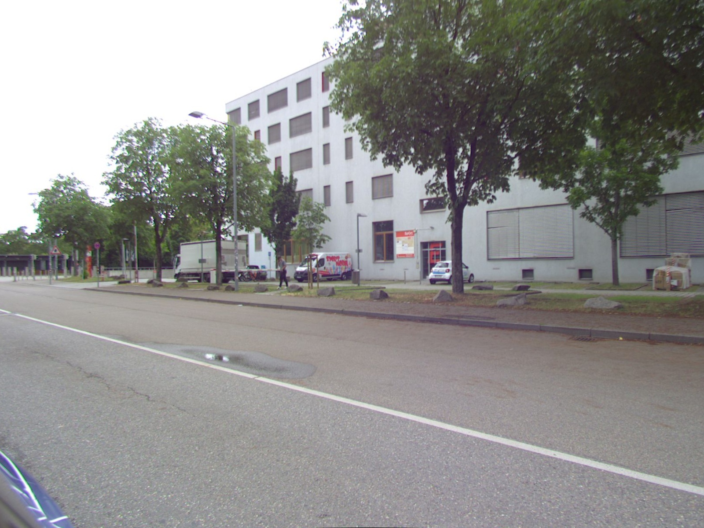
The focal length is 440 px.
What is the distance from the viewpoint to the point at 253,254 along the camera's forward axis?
49.9 m

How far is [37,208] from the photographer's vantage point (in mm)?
46922

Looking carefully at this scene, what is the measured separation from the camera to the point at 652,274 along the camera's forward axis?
24.4m

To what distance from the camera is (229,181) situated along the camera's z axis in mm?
24572

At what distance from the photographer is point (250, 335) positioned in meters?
10.0

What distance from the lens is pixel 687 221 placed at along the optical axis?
23.1 metres

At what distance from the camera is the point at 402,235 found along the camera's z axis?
35.8m

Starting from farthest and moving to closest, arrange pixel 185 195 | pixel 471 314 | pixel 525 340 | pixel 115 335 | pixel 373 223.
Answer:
pixel 373 223, pixel 185 195, pixel 471 314, pixel 115 335, pixel 525 340

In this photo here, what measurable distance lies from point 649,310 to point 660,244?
56.1 feet

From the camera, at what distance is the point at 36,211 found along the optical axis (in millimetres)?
47278

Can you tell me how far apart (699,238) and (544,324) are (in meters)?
19.9

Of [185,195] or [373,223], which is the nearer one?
[185,195]

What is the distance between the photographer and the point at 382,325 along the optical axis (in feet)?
36.6

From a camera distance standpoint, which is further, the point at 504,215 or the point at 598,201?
the point at 504,215

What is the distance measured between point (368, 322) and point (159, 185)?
23.6 meters

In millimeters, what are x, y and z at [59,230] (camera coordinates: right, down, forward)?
(-27156, -3013, 42047)

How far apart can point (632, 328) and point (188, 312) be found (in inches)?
524

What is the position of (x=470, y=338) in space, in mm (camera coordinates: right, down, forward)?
(2394, 1471, 8794)

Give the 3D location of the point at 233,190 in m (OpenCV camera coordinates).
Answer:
(-6.64, -4.01, 24.95)

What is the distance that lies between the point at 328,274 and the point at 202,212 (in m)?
12.6

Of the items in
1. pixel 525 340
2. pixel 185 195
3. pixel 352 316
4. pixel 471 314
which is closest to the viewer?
pixel 525 340

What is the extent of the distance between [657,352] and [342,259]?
106ft
